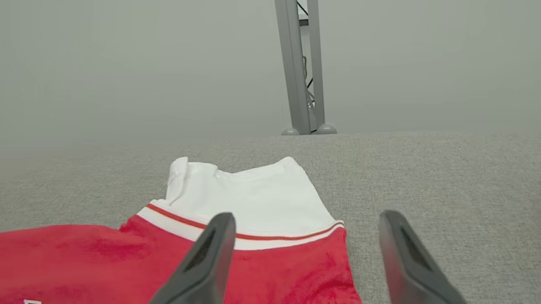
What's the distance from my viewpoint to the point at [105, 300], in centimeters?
About 21.8 centimeters

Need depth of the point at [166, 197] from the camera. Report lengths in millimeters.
About 294 millimeters

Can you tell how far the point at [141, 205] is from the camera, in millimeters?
About 312 millimeters

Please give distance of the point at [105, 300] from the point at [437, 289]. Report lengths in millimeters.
About 210 millimeters

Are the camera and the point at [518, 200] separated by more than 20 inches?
No

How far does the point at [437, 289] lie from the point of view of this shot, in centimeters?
About 7.3 centimeters

